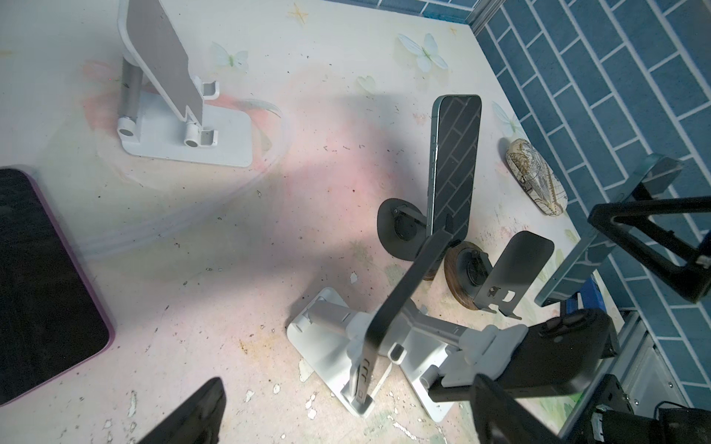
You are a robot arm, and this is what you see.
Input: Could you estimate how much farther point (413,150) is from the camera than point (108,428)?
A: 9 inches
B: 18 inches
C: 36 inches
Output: A
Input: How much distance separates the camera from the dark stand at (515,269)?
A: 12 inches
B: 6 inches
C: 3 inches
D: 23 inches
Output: A
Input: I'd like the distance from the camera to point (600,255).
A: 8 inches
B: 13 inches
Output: A
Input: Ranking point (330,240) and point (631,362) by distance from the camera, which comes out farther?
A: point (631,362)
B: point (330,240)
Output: A
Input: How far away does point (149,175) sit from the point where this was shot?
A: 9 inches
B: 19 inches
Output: A
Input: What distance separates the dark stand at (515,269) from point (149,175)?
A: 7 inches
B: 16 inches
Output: B
